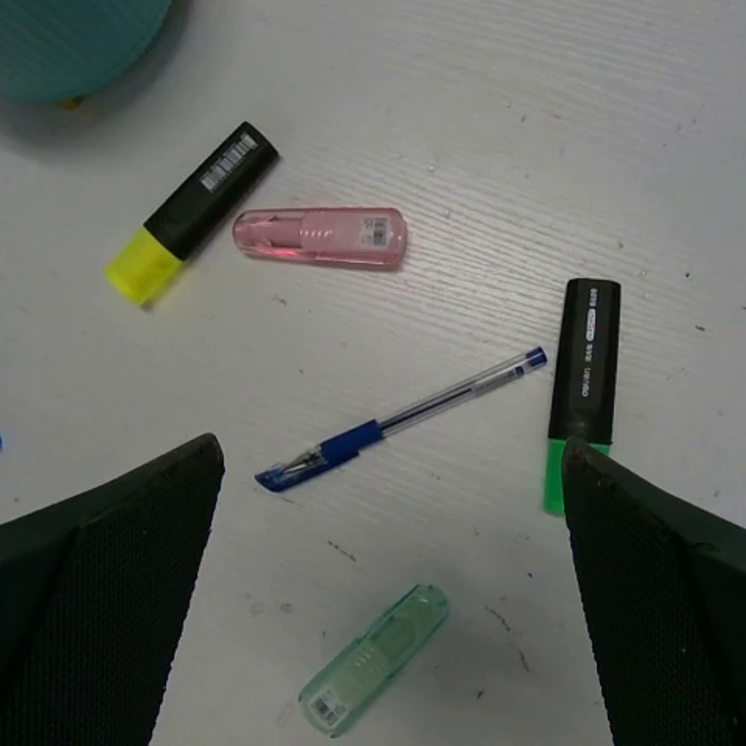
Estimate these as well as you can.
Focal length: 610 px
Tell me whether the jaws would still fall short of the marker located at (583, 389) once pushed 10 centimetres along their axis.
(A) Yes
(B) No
B
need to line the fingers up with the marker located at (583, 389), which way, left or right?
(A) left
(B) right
B
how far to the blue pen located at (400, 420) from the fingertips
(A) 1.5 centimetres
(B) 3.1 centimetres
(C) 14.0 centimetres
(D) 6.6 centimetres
C
